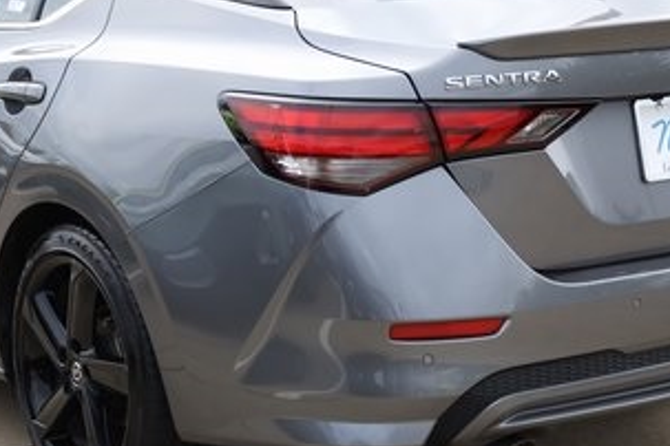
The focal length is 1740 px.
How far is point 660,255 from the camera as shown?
3608mm

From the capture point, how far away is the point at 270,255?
341 cm

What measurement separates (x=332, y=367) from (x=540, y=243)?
0.48 m

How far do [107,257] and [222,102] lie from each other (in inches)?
18.8

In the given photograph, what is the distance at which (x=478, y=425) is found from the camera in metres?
3.42

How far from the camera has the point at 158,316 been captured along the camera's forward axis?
362 cm

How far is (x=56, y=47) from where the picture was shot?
4047 mm

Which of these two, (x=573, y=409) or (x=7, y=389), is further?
(x=7, y=389)

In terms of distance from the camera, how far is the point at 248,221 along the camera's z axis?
344cm

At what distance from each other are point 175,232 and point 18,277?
30.3 inches

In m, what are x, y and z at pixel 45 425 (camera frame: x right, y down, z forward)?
(-0.69, 0.48, 4.12)

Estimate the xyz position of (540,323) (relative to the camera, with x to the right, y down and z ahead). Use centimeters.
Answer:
(40, 20, 339)

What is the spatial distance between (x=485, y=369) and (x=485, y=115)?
1.61ft

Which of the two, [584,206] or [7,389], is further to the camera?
[7,389]

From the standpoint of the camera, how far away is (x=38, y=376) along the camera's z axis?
165 inches

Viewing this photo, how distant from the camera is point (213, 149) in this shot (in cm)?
352

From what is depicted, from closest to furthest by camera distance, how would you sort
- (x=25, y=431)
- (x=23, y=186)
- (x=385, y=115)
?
1. (x=385, y=115)
2. (x=23, y=186)
3. (x=25, y=431)

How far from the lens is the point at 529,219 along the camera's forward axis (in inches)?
135

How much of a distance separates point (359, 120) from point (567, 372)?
25.8 inches

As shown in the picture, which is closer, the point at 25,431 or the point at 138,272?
the point at 138,272

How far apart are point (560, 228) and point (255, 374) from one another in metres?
0.67

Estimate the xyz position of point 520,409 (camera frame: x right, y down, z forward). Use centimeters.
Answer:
(36, 37, 343)

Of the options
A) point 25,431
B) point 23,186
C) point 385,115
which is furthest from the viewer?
point 25,431
